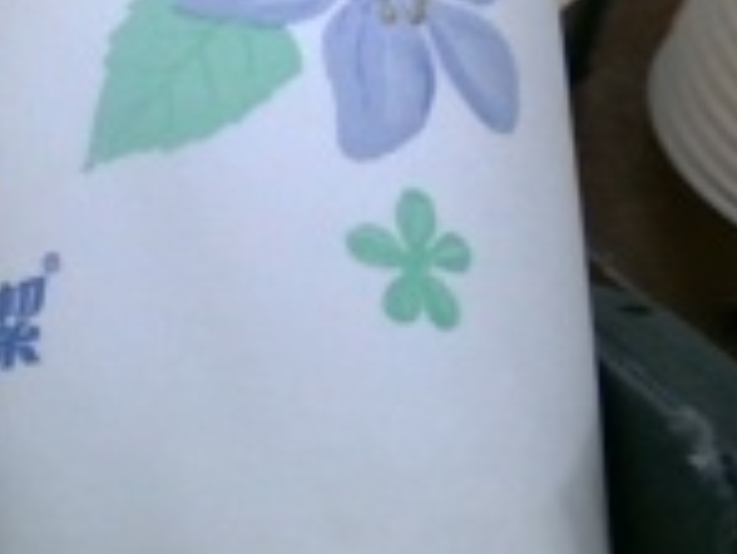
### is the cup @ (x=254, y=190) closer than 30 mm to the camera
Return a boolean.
false

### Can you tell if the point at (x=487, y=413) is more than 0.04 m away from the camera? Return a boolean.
true

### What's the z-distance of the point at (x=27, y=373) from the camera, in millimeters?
63 mm

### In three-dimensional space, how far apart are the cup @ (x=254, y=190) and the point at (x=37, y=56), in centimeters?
1.6 cm

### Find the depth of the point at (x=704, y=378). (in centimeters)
8.2 cm

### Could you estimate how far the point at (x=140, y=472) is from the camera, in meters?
0.062 m

